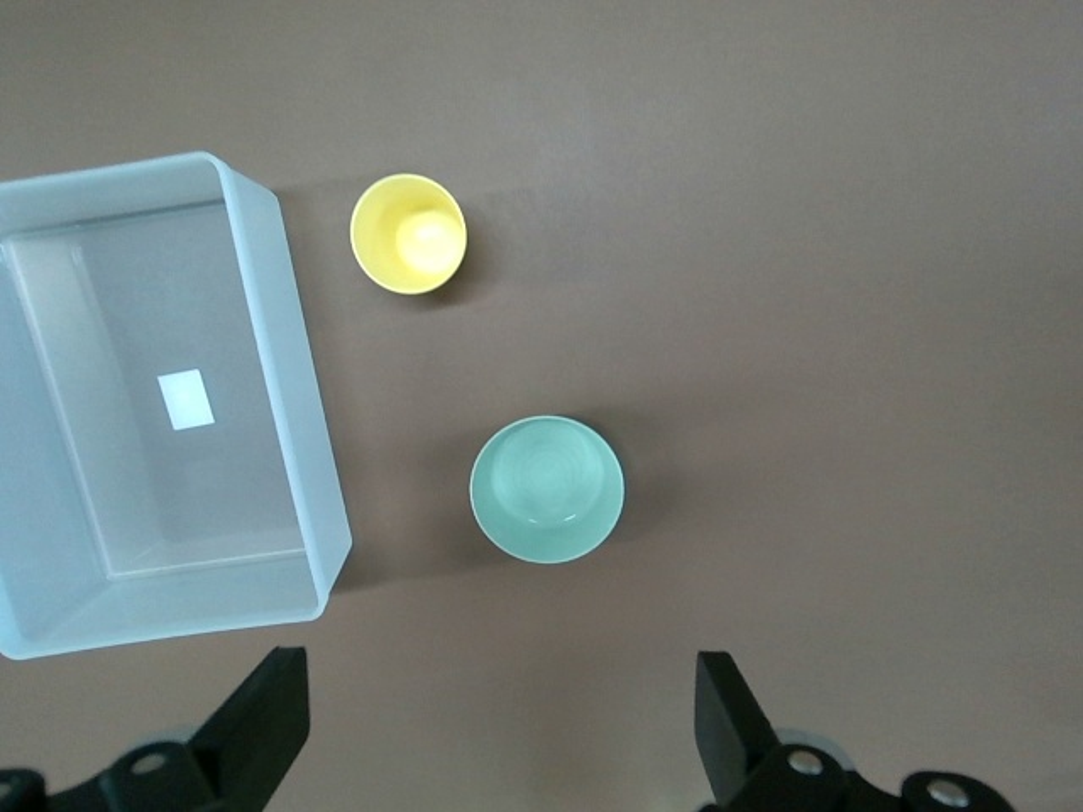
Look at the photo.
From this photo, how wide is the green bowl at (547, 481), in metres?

Somewhere near 0.123 metres.

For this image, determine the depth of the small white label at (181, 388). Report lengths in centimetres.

Approximately 53.6 centimetres.

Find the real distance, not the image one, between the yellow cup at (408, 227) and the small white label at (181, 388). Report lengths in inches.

Looks like 9.1 inches.

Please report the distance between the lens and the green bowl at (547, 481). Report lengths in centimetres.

Roughly 55.3 centimetres from the viewpoint.

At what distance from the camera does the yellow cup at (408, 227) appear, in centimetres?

50.4 centimetres from the camera.

